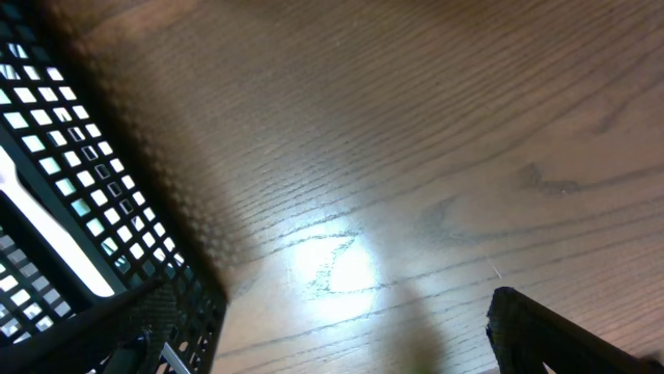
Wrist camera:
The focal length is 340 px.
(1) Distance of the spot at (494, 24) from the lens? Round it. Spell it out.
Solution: twenty centimetres
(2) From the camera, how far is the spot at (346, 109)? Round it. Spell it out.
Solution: twenty-two centimetres
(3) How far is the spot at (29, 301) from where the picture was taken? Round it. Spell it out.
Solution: twenty-three centimetres
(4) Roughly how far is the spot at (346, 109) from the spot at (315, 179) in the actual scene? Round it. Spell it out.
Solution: five centimetres
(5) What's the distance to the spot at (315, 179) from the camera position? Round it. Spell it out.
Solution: twenty-four centimetres
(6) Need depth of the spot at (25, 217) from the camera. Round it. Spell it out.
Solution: twenty-four centimetres
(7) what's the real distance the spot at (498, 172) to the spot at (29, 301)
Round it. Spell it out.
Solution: thirty-four centimetres
